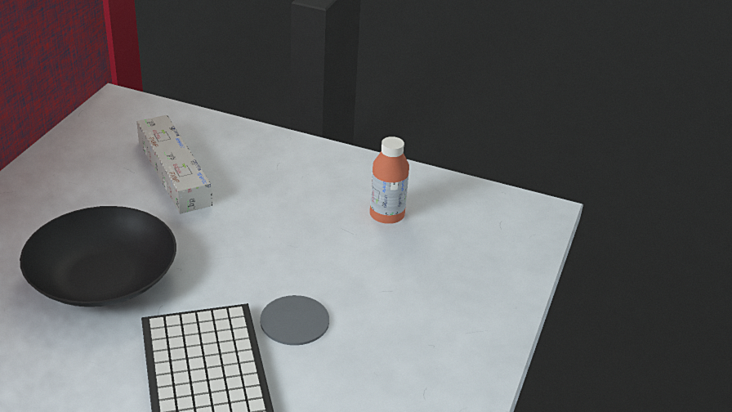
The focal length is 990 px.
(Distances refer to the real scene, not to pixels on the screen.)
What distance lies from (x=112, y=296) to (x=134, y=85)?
52.00 inches

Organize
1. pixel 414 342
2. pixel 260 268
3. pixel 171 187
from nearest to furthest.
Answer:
pixel 414 342, pixel 260 268, pixel 171 187

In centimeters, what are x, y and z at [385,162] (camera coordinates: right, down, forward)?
(2.6, -5.9, 133.8)

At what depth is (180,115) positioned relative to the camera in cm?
158.5

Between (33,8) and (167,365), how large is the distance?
60.1 cm

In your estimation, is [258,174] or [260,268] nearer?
[260,268]

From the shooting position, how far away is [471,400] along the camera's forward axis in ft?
3.713

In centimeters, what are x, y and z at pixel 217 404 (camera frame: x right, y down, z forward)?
(-16.3, 21.8, 108.8)

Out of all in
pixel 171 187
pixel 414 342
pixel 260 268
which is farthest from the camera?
pixel 171 187

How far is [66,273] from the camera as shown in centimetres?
126.3

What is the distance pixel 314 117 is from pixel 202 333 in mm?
1593

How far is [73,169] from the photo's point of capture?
57.18 inches

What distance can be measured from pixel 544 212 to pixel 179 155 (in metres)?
0.532

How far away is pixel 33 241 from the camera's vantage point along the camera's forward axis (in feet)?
4.138

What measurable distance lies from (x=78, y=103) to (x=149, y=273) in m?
0.446

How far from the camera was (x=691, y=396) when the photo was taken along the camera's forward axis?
8.018ft

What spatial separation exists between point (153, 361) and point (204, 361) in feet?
0.192

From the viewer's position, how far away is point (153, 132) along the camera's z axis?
147.2 cm

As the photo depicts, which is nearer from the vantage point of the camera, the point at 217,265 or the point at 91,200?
the point at 217,265

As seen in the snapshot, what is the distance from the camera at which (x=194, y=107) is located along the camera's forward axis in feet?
5.274

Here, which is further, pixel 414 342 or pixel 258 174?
pixel 258 174

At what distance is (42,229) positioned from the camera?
127.7cm

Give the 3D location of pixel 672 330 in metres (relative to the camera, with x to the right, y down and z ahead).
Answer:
(0.815, 0.331, 2.631)
